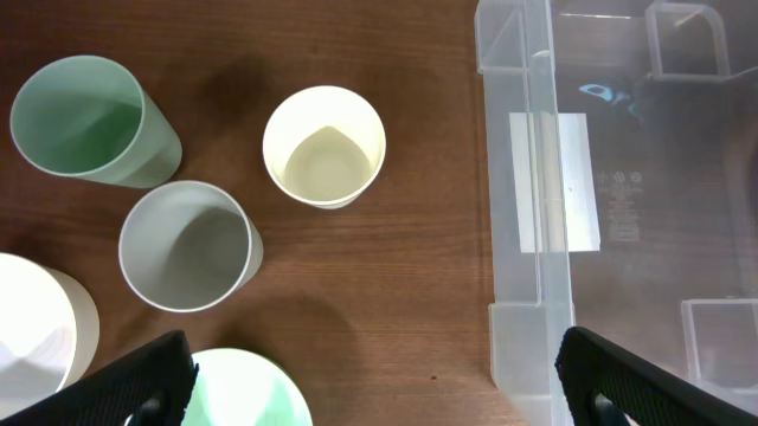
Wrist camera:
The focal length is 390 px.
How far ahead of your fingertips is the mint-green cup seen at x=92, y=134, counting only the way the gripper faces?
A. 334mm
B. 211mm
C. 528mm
B. 211mm
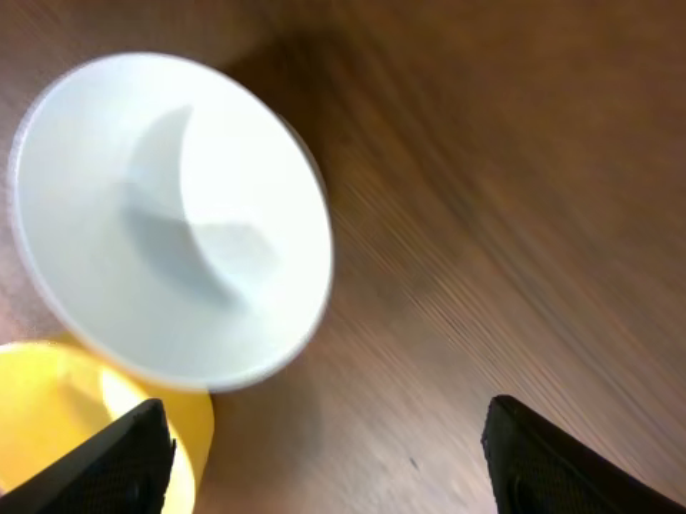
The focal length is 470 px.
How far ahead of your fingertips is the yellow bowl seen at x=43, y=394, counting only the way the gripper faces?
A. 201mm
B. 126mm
B. 126mm
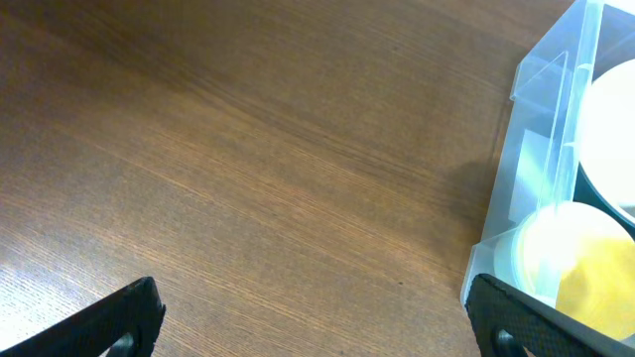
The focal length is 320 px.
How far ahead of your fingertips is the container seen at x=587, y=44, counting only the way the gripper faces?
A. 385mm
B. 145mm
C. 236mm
C. 236mm
